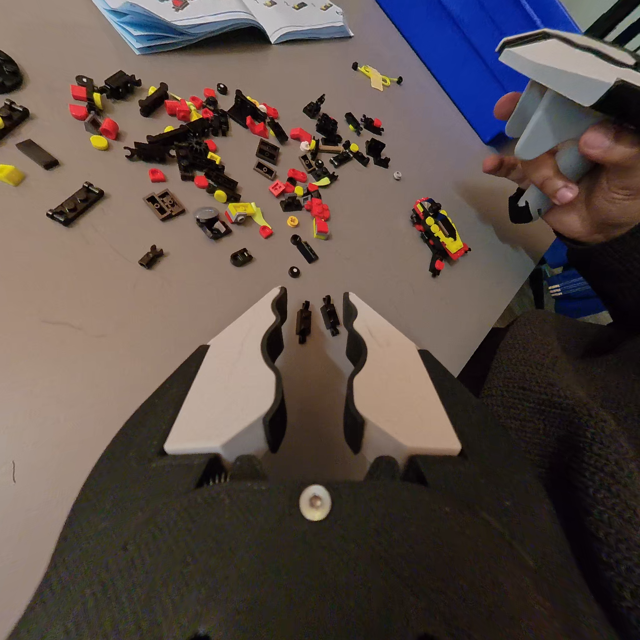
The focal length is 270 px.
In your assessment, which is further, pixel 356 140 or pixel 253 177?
pixel 356 140

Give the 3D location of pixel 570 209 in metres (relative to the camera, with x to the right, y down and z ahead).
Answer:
(0.240, -0.105, 0.257)

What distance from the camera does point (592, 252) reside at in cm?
28.1

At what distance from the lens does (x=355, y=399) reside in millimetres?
76

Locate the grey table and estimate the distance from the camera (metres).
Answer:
(104, 346), 0.132 metres

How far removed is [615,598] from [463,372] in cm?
14.2

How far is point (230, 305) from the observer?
0.539 ft

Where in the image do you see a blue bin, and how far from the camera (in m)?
(467, 52), 0.340 m

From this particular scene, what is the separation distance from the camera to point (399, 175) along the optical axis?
269 mm

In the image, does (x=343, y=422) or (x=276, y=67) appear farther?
(x=276, y=67)

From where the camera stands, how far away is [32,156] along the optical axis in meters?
0.140

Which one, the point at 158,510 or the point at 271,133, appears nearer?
the point at 158,510

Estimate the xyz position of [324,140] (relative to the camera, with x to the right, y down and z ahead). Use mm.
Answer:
(4, -162, 242)

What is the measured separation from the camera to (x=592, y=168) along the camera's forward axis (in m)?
0.228

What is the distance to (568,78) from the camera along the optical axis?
15.9 cm

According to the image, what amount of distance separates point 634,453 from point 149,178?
31.5 cm

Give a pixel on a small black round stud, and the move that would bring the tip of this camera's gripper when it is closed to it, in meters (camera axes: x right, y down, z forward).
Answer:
(294, 272), offset (-0.017, -0.018, 0.033)

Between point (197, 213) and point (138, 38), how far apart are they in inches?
5.59

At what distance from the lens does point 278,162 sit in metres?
0.215

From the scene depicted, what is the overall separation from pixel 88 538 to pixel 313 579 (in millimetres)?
41
